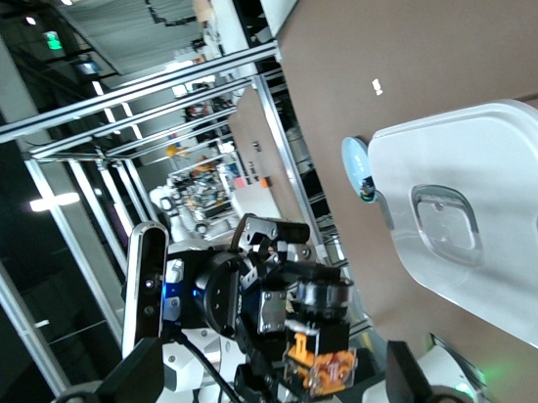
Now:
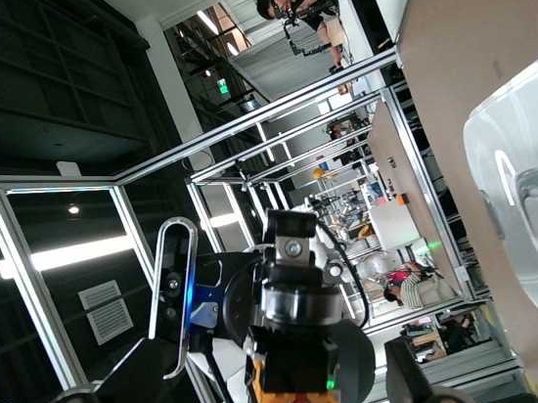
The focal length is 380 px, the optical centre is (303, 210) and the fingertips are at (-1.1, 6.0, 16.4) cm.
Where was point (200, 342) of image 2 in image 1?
[170, 335]
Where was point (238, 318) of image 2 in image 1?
[217, 308]
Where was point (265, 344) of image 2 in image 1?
[315, 323]
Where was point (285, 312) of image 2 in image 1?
[322, 299]
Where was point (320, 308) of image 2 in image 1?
[341, 295]
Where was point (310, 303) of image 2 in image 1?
[334, 292]
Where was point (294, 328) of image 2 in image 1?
[328, 310]
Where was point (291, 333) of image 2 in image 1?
[327, 313]
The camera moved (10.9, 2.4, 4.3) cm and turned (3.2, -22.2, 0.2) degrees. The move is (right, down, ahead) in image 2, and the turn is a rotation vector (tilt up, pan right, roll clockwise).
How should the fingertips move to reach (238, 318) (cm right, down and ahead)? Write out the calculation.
Same point in image 1: (217, 308)
Lens distortion: small
With the camera's turn undone = (217, 308) rotated by (-3.2, 22.2, -0.2) degrees = (366, 330)
Disparity in x = 366 - 238 = 128 px
Pixels from centre = 366 - 303 = 63 px
Depth = (focal length × move right - pixels from centre × move ahead) / disparity = (380 × 10.9 - 63 × 4.3) / 128 = (4142 - 270.9) / 128 = 3871.1 / 128 = 30.2 cm
Right of the camera = (x - centre x) × depth / focal length = (238 - 303) × 30.2 / 380 = -5.2 cm
Down from the camera = (y - centre y) × depth / focal length = (318 - 210) × 30.2 / 380 = 8.6 cm
Offset = (right, down, depth) - fingertips = (-5.2, 8.6, 30.2) - (-1.1, 6.0, 16.4) = (-4.1, 2.6, 13.8) cm
Between the fingers? no
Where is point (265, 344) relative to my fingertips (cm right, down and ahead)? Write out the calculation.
Same point in image 1: (315, 323)
Lens distortion: small
With the camera's turn undone = (315, 323) rotated by (-3.2, 22.2, -0.2) degrees = (475, 359)
Disparity in x = 475 - 265 = 210 px
Pixels from centre = 475 - 303 = 172 px
Depth = (focal length × move right - pixels from centre × move ahead) / disparity = (380 × 10.9 - 172 × 4.3) / 210 = (4142 - 739.6) / 210 = 3402.4 / 210 = 16.2 cm
Right of the camera = (x - centre x) × depth / focal length = (265 - 303) × 16.2 / 380 = -1.6 cm
Down from the camera = (y - centre y) × depth / focal length = (344 - 210) × 16.2 / 380 = 5.7 cm
Offset = (right, down, depth) - fingertips = (-1.6, 5.7, 16.2) - (-1.1, 6.0, 16.4) = (-0.5, -0.3, -0.2) cm
Between the fingers? yes
